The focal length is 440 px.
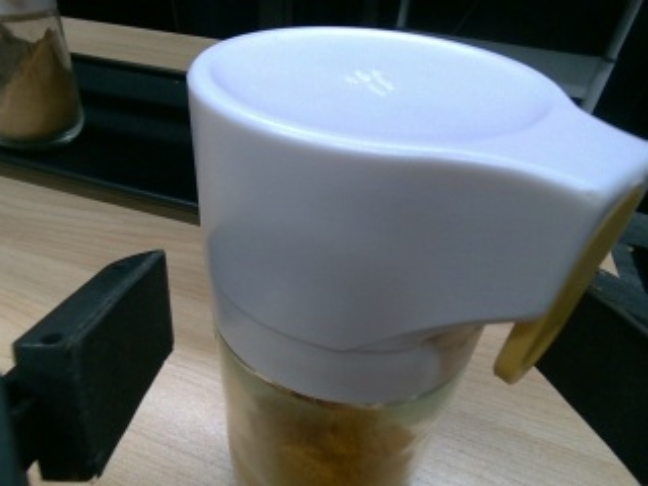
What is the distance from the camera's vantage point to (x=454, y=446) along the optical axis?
0.184 metres

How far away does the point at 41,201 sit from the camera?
28.3 cm

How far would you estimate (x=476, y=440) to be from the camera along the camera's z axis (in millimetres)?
187

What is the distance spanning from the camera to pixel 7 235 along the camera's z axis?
0.838 ft

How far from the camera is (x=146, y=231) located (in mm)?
270

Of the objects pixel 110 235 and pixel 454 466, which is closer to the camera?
pixel 454 466

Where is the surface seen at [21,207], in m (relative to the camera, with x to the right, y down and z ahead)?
(-0.196, -0.023, 0.277)

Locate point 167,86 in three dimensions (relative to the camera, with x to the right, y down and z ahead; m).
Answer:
(-0.148, -0.148, 0.409)

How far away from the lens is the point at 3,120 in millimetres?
287

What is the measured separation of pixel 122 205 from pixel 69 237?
0.132 ft

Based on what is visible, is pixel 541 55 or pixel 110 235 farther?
pixel 541 55

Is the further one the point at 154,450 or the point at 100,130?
the point at 100,130

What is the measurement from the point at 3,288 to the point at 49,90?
5.60 inches

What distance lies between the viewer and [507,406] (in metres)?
0.200

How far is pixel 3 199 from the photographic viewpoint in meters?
0.282

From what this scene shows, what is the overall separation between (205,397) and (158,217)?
13.3cm

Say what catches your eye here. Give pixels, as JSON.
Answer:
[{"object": "jar", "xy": [357, 264]}]

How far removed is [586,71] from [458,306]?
1897 millimetres
